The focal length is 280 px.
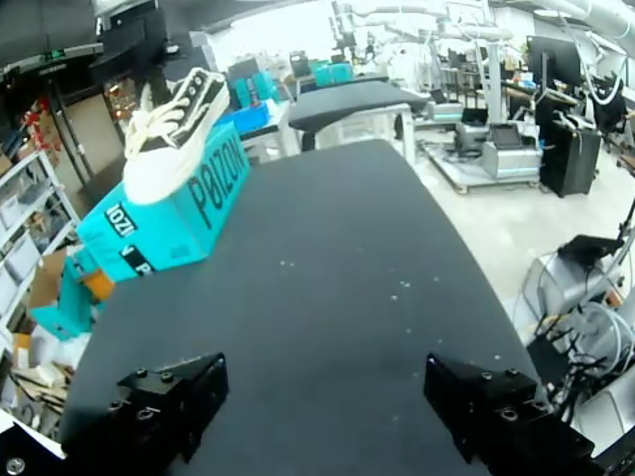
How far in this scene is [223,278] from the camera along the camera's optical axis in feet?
1.354

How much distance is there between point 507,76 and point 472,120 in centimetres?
58.3

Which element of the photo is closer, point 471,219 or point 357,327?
point 357,327

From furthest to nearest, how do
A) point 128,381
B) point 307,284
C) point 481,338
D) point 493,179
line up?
point 493,179 → point 307,284 → point 481,338 → point 128,381

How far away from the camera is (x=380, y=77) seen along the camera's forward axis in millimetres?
2338

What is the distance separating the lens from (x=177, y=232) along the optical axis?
0.426 m

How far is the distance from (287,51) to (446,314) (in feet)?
16.048

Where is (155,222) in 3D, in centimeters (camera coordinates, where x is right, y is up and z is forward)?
(-27.4, 3.2, 41.2)

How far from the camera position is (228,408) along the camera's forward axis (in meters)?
0.239

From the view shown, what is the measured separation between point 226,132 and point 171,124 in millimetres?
374

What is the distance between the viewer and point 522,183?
64.47 inches

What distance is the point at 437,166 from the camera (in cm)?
207.1

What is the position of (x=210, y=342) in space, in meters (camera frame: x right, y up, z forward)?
(-0.139, -0.131, 0.317)

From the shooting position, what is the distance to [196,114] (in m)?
0.310

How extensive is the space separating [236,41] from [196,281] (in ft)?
15.999

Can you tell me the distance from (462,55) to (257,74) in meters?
2.784

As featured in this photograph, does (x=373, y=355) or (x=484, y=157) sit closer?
(x=373, y=355)

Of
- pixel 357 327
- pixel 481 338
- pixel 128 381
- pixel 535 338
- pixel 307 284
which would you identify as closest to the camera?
pixel 128 381

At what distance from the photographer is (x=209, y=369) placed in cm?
8.8

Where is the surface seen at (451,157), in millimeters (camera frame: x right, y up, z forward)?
(1093, 687, 2018)

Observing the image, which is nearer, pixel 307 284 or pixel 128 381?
pixel 128 381

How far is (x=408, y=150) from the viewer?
1.395m

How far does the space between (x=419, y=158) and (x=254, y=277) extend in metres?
2.271
